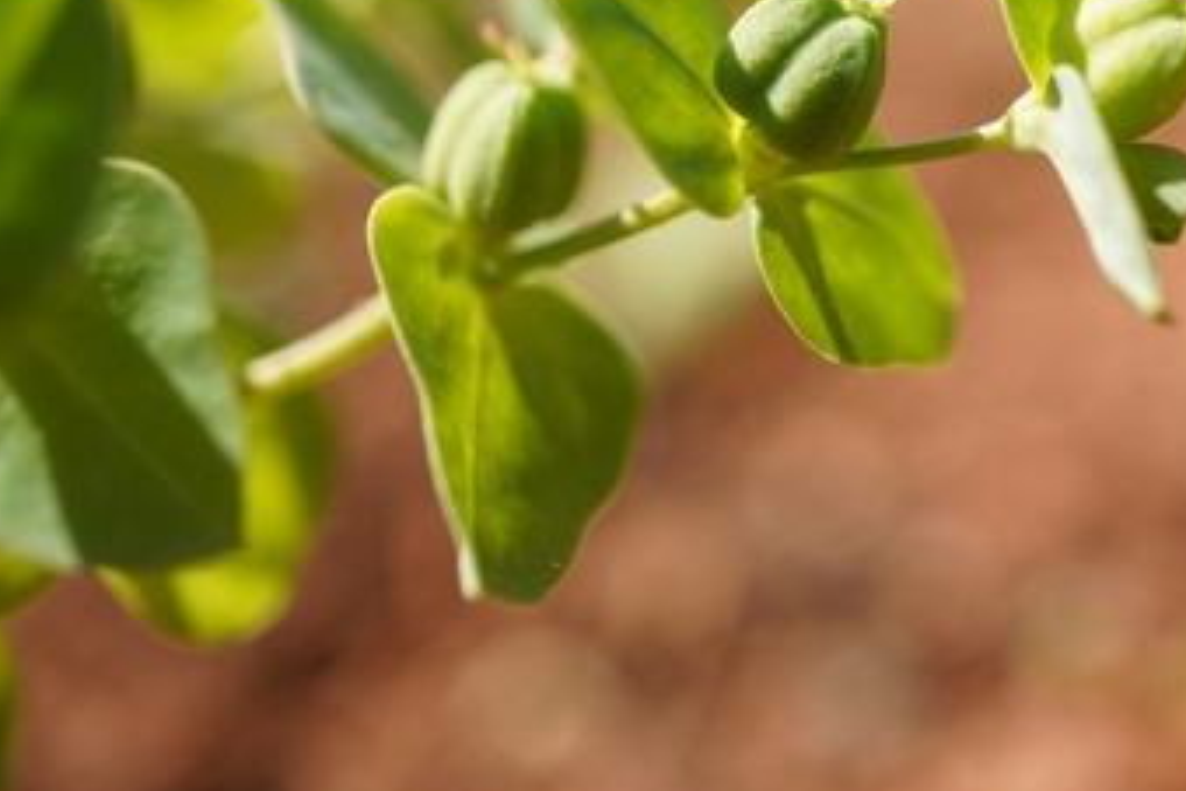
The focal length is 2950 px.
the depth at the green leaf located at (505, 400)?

About 7.2 cm.

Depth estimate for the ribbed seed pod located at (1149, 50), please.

About 6.7 cm.

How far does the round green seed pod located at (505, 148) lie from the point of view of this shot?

About 7.0 cm.

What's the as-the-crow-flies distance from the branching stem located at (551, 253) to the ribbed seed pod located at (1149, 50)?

About 1.5 cm.

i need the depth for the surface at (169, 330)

About 6.9 cm.

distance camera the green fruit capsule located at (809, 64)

About 6.6 cm.

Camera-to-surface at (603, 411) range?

About 7.4 cm.

